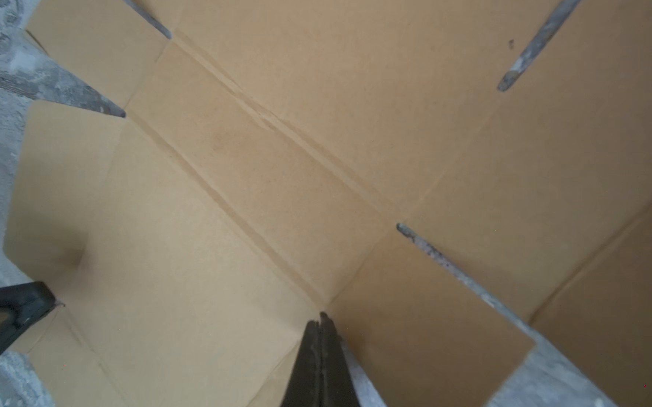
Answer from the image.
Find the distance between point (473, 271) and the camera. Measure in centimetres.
about 9.5 centimetres
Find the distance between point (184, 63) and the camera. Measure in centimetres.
about 12.5 centimetres
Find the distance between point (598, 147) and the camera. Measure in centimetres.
about 7.9 centimetres
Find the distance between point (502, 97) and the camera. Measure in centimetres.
about 8.5 centimetres
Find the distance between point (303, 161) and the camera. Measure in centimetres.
about 10.8 centimetres
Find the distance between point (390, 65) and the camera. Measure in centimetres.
about 9.5 centimetres
